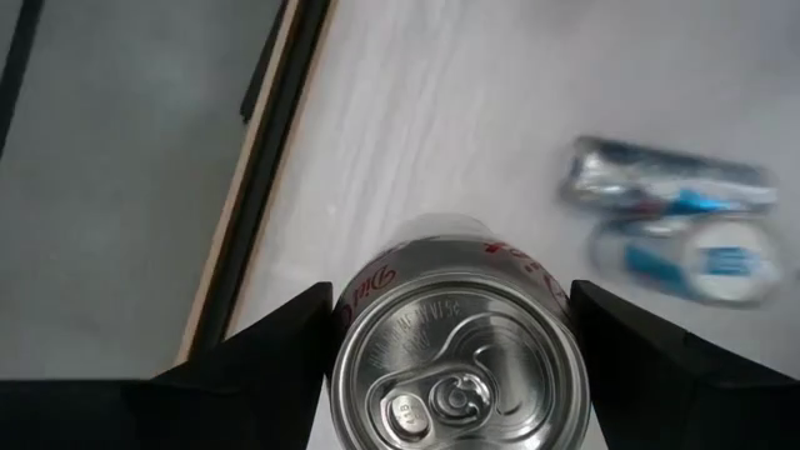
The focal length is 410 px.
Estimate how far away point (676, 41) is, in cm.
33.6
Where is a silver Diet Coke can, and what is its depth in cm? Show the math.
Location: (456, 368)
Endpoints: (338, 332), (571, 332)
Size in the image = 571 - 338 = 233 px
Actual size: about 4.8 cm
Distance = focal length * actual size / size in the image = 410 * 4.8 / 233 = 8.4 cm
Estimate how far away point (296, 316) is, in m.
0.083
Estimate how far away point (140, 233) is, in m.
1.155
